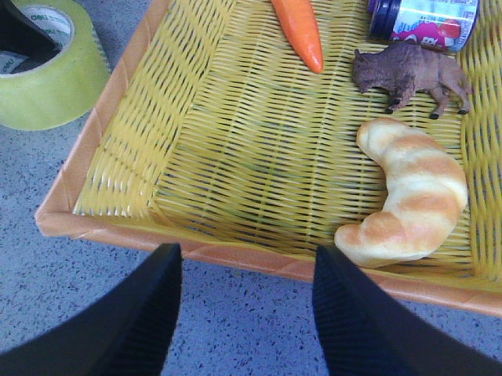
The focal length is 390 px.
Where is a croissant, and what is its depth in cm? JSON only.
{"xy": [426, 201], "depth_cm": 23.9}
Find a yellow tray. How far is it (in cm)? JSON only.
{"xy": [215, 148], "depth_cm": 29.9}
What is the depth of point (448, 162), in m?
0.249
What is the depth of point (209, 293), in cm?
25.5
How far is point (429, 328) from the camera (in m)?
0.074
